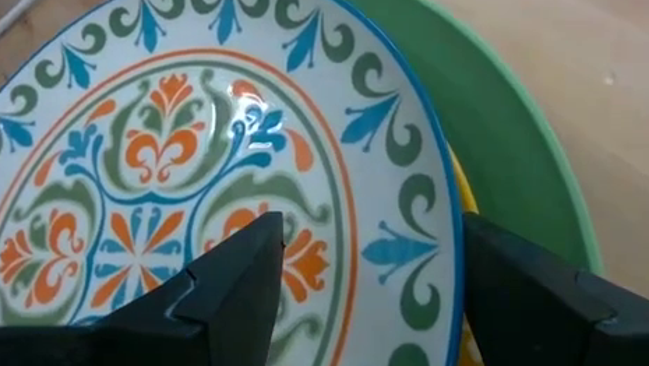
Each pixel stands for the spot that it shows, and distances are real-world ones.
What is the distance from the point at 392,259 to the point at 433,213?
0.015 metres

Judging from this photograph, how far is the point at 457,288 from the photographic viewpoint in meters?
0.099

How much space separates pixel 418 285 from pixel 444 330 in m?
0.011

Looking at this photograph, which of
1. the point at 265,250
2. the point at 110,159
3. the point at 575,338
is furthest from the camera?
the point at 110,159

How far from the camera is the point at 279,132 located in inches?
5.39

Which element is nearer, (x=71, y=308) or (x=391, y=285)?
(x=391, y=285)

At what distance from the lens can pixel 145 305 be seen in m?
0.065

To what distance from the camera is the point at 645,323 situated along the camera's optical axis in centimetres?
5.6

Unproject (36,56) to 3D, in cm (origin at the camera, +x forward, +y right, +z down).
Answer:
(17.8, -11.4, -5.0)

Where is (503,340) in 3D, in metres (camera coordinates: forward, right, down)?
(0.082, 0.032, 0.028)

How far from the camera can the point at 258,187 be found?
0.135m

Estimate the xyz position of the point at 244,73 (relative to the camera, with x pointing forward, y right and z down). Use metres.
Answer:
(0.147, -0.026, -0.036)

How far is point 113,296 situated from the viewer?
14.2 centimetres

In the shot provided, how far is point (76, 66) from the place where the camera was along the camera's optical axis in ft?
0.570

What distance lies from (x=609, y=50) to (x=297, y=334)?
0.436ft

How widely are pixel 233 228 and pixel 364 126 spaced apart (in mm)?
49

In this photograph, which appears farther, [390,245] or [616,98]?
[616,98]

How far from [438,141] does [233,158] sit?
0.211 feet

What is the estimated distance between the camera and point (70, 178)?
16.4cm

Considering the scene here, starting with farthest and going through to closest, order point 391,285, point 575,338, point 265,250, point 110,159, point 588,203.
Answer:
point 110,159 → point 588,203 → point 391,285 → point 265,250 → point 575,338

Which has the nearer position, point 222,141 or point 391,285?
point 391,285

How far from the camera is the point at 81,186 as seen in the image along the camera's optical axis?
0.530ft

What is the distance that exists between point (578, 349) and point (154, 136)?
0.138 metres
